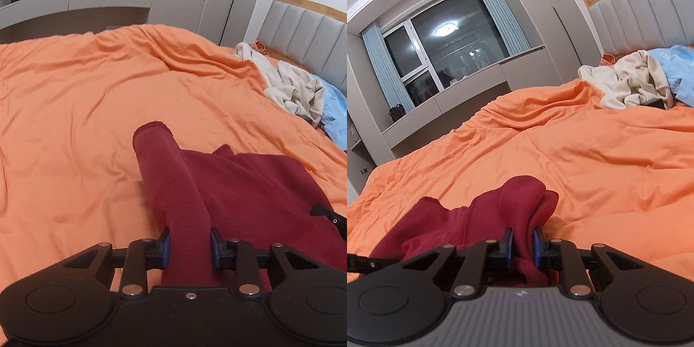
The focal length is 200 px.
range to the orange bedcover seen at <69, 120>: 39.4 cm
the surface at <55, 188> to the orange bedcover seen at <69, 120> straight line: 18.9 cm
the light blue garment seen at <346, 120> depth from viewpoint: 53.3 cm
the surface at <337, 177> depth: 41.5 cm
